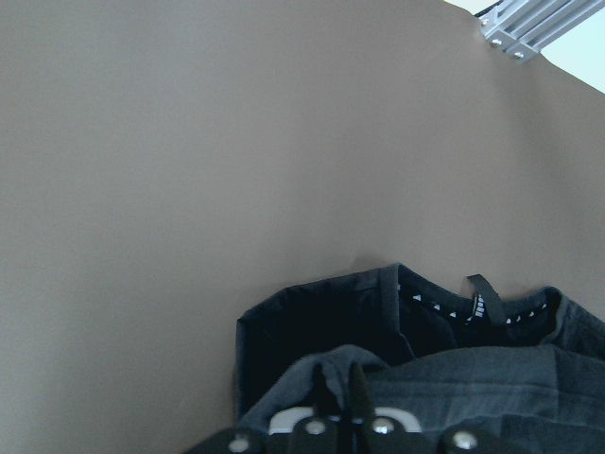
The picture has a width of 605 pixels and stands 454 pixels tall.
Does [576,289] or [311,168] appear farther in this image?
[576,289]

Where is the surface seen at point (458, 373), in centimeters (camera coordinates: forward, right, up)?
(20.2, 7.2, -6.6)

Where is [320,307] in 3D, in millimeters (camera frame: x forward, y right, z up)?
(291, 12, -52)

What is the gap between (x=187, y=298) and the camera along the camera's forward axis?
10.66 inches

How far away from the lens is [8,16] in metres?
0.279

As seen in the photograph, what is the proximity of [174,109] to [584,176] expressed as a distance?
0.412m

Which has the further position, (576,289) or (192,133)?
(576,289)

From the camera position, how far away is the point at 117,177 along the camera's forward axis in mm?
277

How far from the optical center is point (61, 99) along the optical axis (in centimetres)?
27.9

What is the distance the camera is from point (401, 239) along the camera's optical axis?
0.346m

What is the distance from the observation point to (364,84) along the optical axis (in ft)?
1.228

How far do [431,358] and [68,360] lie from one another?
0.620ft

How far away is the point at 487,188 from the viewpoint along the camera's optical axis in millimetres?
399

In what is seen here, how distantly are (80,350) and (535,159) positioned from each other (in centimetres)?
42.2

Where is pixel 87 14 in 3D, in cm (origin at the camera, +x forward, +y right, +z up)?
(30.0, -14.8, 14.7)

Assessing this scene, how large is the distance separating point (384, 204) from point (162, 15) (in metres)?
0.218

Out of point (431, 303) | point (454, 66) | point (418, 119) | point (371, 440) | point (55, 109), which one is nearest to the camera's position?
point (371, 440)

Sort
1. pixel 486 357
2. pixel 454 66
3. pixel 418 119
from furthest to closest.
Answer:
pixel 454 66 → pixel 418 119 → pixel 486 357

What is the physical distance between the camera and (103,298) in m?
0.253

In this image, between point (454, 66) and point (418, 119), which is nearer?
point (418, 119)

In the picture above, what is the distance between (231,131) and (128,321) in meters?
0.147

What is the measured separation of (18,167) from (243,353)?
0.171 meters

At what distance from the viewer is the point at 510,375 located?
0.726 ft
